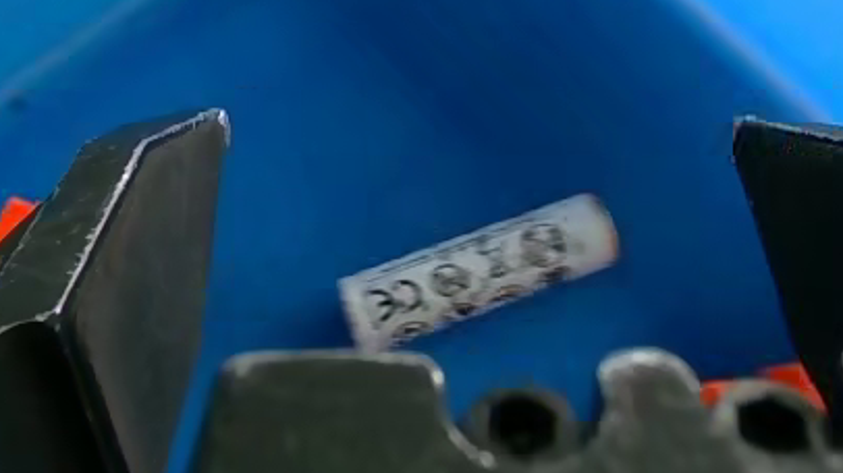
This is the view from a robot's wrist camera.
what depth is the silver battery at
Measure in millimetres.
It's about 168 mm away.
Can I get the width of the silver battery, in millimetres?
16 mm wide.
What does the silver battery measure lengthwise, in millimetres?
60 mm or so.
